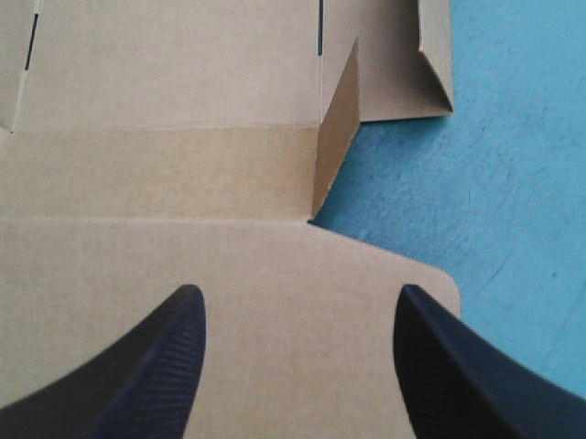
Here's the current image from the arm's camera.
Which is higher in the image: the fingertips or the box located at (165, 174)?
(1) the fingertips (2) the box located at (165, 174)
(2)
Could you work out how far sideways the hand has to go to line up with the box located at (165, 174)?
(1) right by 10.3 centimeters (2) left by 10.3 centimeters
(2)
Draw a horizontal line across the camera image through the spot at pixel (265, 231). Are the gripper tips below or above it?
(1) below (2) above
(1)
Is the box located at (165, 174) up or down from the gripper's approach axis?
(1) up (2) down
(2)
